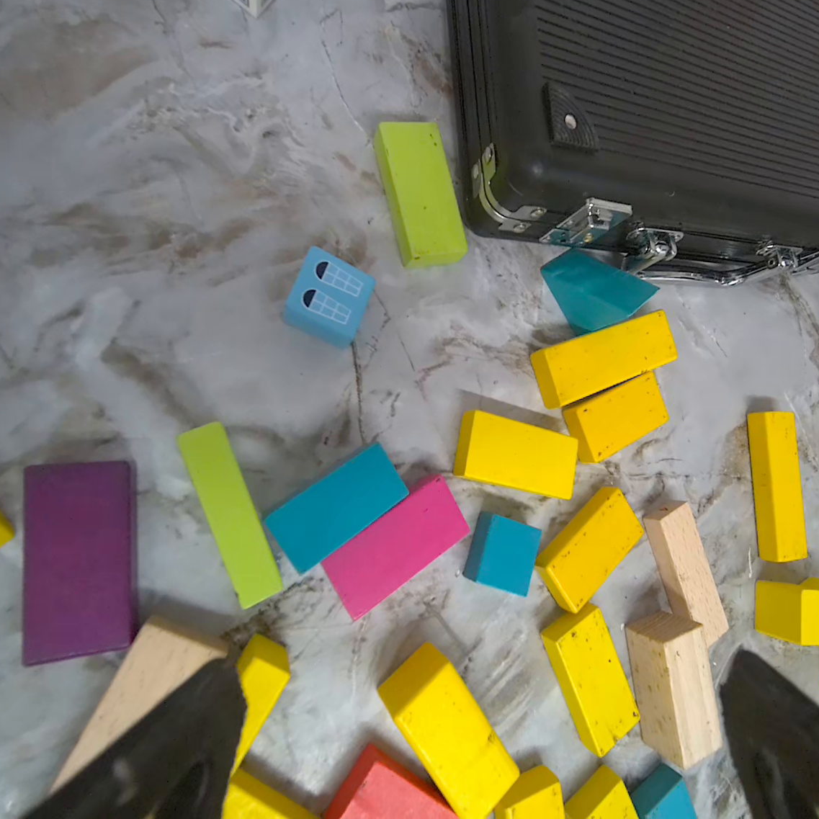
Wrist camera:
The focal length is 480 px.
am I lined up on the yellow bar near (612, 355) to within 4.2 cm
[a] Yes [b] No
[b]
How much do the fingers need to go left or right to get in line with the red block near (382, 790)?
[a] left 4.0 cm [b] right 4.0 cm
[a]
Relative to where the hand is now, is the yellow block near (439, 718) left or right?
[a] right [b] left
[b]
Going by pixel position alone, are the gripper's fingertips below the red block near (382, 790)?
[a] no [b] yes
[a]
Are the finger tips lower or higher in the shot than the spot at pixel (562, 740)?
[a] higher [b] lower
[a]
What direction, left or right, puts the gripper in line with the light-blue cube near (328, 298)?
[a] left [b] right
[a]
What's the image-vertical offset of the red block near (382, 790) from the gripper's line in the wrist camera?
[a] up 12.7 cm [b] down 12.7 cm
[b]
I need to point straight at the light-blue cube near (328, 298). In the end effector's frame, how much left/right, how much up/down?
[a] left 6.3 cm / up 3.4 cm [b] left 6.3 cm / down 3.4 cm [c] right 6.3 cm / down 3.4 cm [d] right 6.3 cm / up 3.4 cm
[a]
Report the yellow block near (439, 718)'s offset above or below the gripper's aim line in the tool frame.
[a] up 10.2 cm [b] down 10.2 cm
[b]
